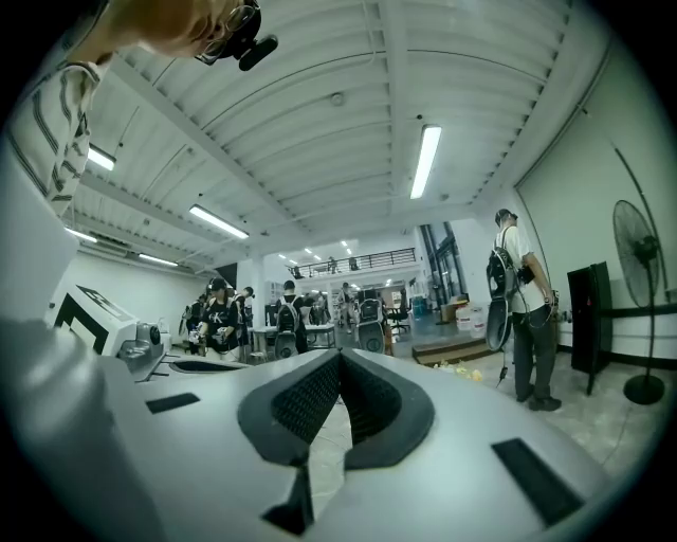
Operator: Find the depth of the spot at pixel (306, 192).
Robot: Around 2318 mm
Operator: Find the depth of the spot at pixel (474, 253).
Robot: Around 3160 mm
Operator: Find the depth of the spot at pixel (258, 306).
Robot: Around 3583 mm
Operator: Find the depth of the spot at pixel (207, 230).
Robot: Around 2813 mm
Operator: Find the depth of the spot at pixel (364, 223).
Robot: Around 3340 mm
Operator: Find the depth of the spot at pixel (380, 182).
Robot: Around 2254 mm
